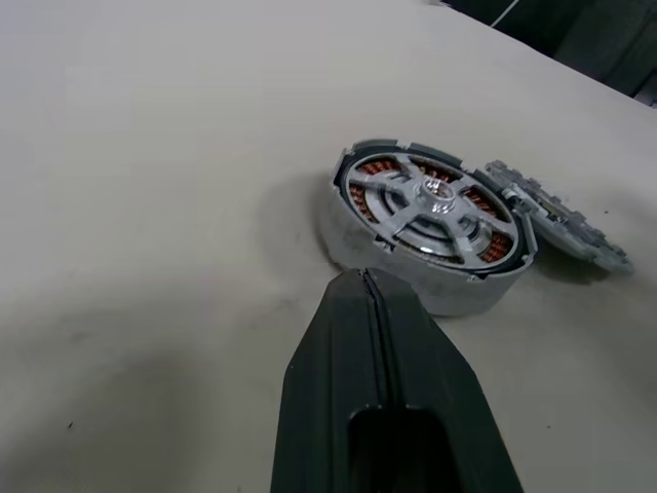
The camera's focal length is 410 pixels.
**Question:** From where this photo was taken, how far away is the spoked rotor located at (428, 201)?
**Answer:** About 161 mm

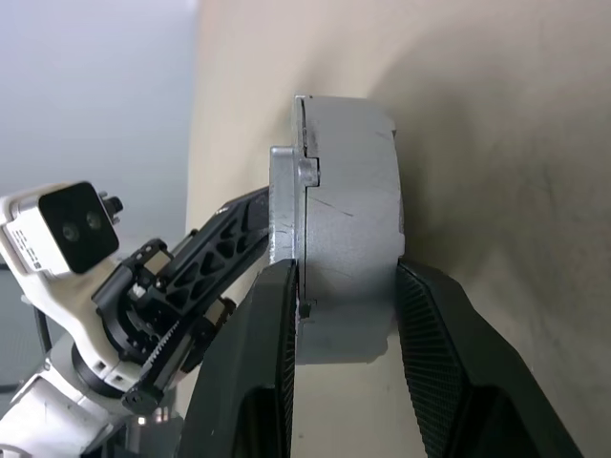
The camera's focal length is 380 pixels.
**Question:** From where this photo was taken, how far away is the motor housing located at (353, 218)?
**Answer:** About 91 mm

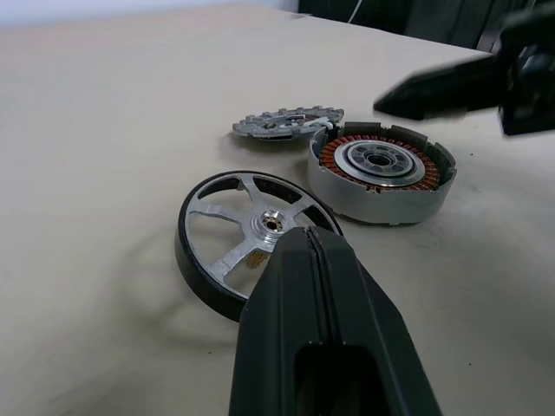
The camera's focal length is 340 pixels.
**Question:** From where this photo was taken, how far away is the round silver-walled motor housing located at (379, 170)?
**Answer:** About 200 mm

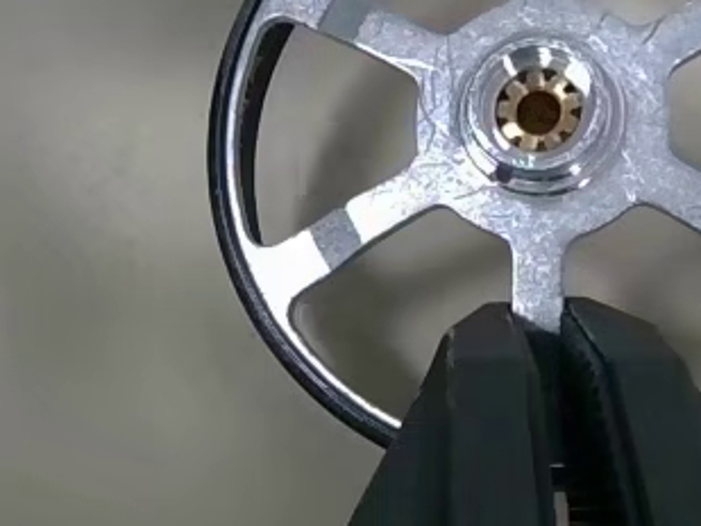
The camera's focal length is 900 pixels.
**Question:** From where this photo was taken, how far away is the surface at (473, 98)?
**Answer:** About 97 mm

